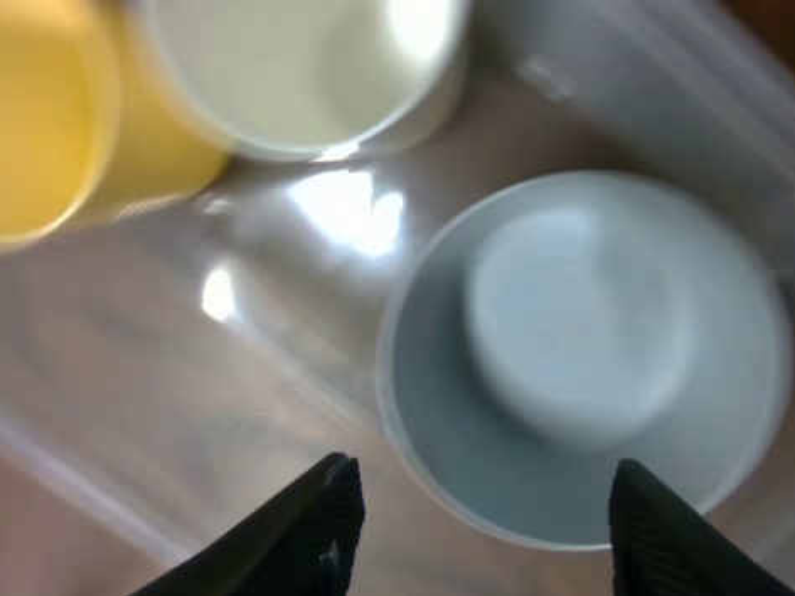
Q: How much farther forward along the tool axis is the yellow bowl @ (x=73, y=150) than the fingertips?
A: approximately 0.105 m
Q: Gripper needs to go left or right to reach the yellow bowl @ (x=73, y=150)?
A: left
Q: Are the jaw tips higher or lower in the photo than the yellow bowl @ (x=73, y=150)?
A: lower
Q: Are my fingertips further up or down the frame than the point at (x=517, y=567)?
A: up
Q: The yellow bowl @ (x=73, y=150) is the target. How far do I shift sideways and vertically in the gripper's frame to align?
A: 0.130 m to the left, then 0.043 m up
